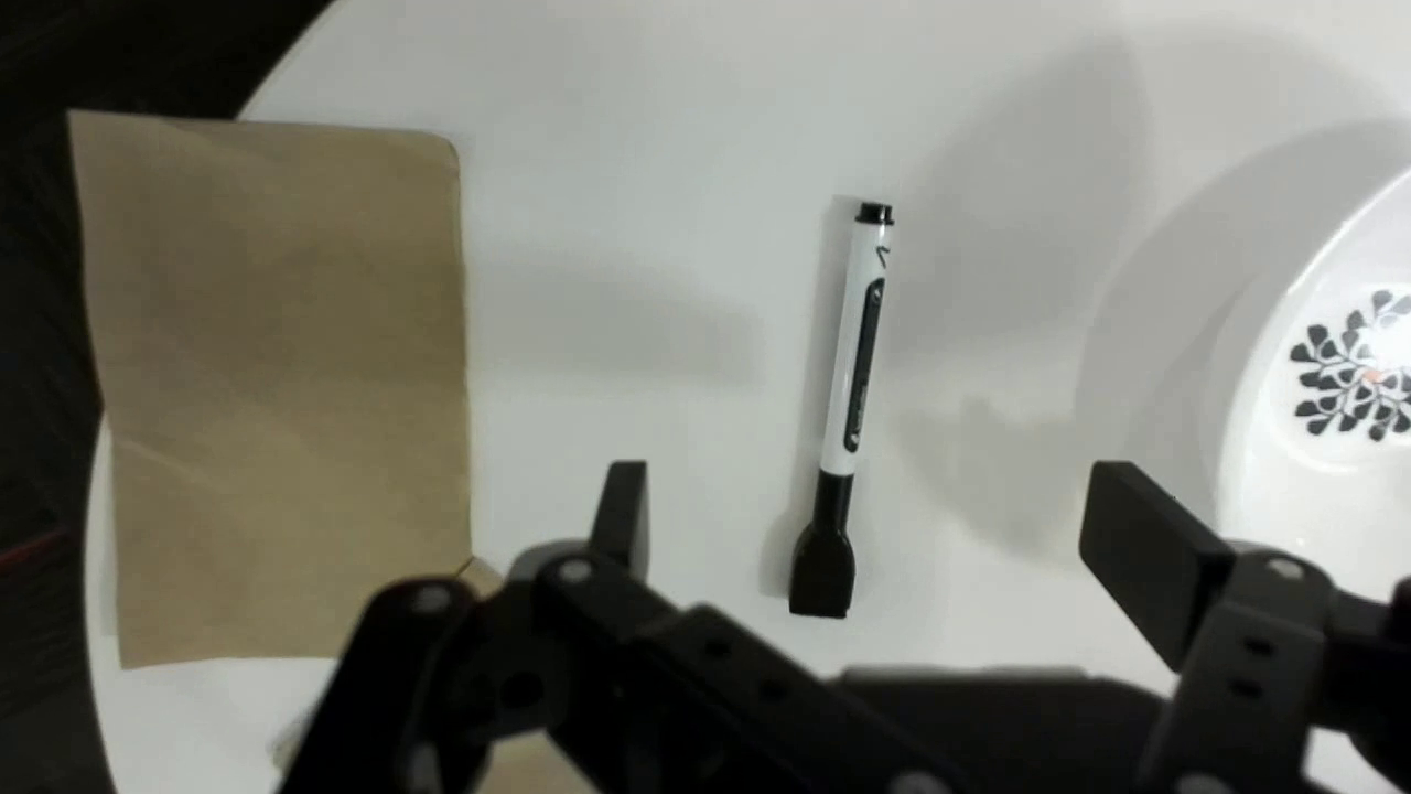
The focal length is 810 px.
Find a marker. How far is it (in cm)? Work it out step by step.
Pixel: (849, 409)
Endpoints: (817, 616), (869, 202)
Apparent size = √((869 - 817)² + (616 - 202)²) = 417 px
Real size ≈ 12.0 cm
Depth = focal length · real size / apparent size = 810 · 12.0 / 417 = 23.3 cm
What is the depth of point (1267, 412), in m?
0.224
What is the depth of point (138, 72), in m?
0.883
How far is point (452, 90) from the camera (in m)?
0.208
